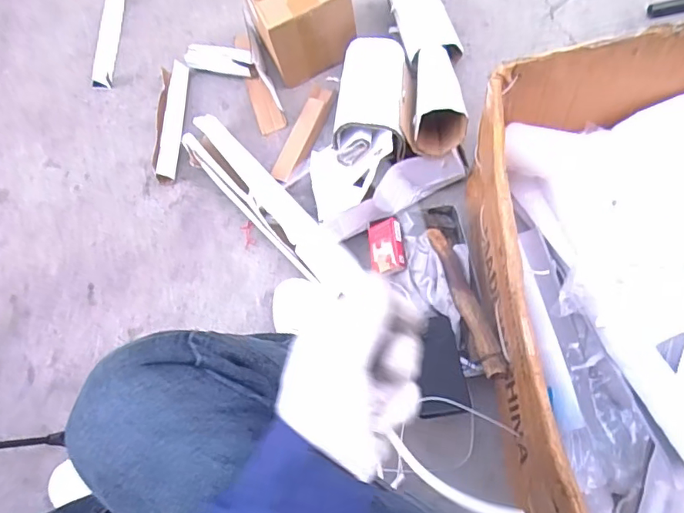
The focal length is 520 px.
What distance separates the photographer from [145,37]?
108.4 centimetres

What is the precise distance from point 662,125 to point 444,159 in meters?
0.313

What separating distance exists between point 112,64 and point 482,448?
1.009 m

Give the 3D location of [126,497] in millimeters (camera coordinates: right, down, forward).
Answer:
(-147, 164, 354)

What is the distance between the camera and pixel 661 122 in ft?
2.457

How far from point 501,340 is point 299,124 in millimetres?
551

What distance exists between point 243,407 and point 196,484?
0.198 feet

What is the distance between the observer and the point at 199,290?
94.8 centimetres

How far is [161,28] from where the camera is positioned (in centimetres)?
108.8

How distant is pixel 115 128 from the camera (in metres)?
1.061

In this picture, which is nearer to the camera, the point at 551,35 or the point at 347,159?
the point at 347,159

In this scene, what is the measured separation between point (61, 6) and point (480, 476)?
4.072 ft

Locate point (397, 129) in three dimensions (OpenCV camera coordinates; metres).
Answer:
(0.086, -0.198, 0.814)

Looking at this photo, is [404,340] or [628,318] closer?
[404,340]

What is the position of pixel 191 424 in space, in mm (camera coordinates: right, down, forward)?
(-105, 117, 362)

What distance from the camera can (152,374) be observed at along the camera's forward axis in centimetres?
37.7

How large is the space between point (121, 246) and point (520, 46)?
85.7cm

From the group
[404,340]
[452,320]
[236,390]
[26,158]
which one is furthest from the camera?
[26,158]

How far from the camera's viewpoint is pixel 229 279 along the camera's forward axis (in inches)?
37.15

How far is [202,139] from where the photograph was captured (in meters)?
0.973

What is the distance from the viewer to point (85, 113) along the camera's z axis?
1070mm

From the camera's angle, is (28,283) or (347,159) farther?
(28,283)

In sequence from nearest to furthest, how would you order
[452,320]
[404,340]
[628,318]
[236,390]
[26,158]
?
[404,340]
[236,390]
[628,318]
[452,320]
[26,158]
